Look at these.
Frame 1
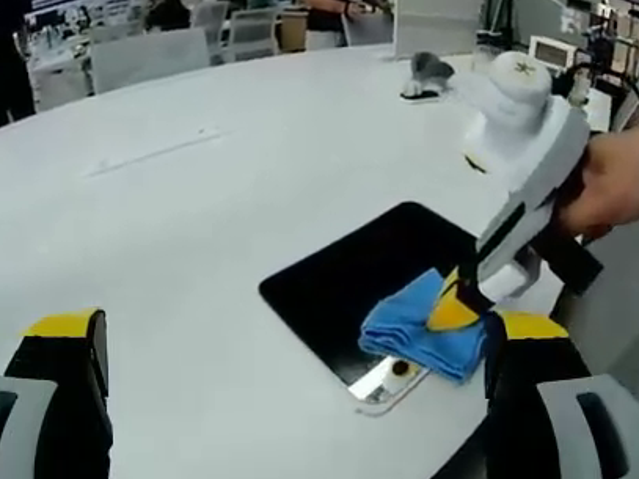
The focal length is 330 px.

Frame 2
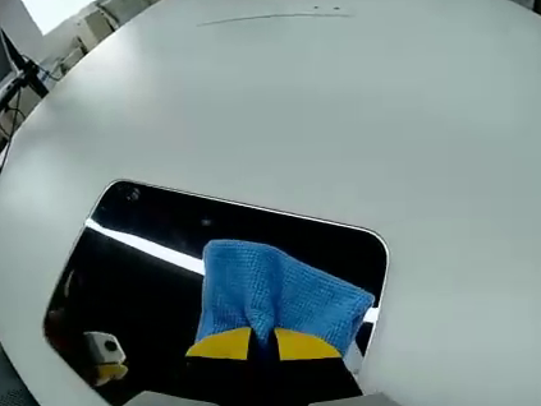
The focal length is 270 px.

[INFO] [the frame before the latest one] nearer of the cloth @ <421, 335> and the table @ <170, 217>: The cloth
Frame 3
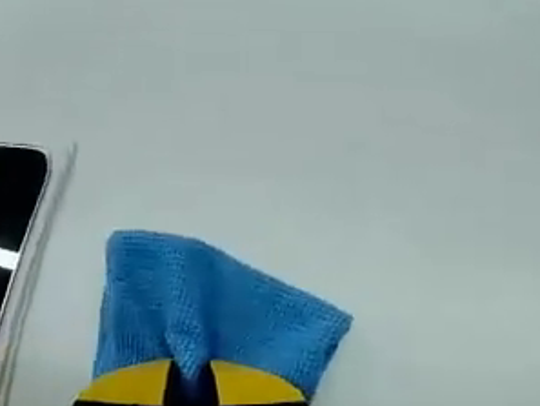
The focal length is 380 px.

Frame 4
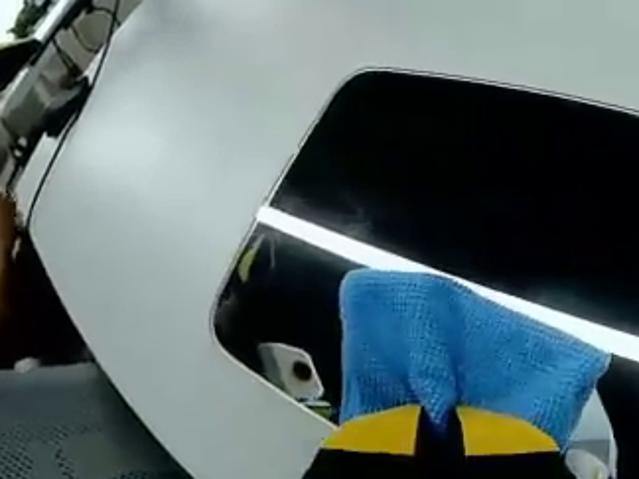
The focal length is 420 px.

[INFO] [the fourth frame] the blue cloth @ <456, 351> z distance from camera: 11.5 cm
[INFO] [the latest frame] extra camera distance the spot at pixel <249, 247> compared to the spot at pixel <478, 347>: 8.9 cm
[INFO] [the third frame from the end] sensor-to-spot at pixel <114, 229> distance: 18.4 cm
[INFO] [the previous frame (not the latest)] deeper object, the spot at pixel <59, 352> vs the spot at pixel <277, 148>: The spot at pixel <277, 148>
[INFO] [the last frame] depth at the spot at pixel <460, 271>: 14.5 cm
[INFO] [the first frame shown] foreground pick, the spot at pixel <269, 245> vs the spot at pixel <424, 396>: The spot at pixel <424, 396>
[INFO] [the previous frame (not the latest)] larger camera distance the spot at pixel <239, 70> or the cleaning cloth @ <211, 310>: The spot at pixel <239, 70>
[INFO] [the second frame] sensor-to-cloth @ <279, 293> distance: 11.8 cm
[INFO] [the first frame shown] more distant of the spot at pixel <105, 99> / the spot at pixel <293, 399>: The spot at pixel <105, 99>
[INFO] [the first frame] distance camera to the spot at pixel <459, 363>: 23.2 cm
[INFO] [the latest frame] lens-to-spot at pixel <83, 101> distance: 51.6 cm
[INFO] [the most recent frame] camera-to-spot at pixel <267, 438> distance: 16.1 cm
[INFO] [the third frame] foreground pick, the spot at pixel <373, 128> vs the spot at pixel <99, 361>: The spot at pixel <99, 361>
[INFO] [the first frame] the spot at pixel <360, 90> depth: 83.9 cm
